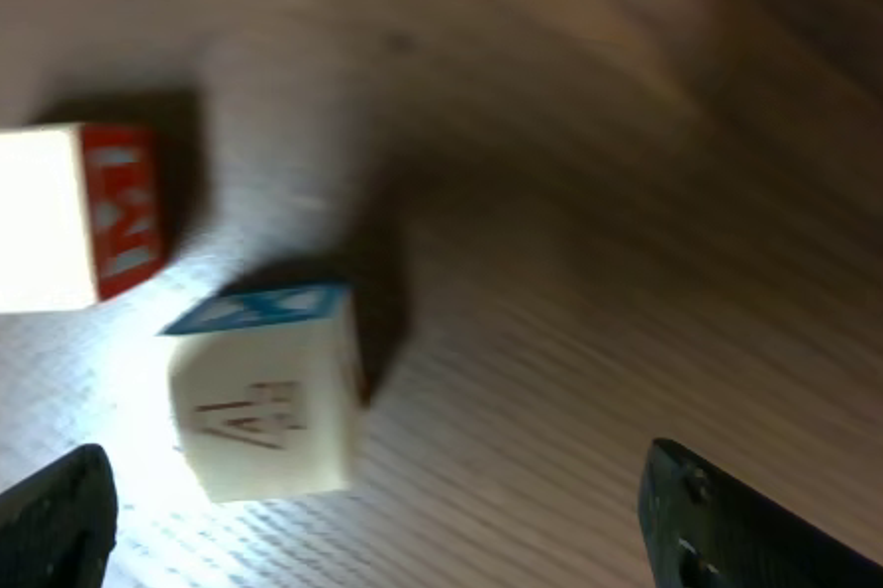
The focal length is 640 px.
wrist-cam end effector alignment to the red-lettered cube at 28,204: left by 2.1 inches; up by 1.5 inches
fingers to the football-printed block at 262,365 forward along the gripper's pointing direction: 0.6 inches
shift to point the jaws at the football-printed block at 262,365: left by 0.6 inches; up by 0.5 inches
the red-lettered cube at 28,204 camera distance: 4.0 inches
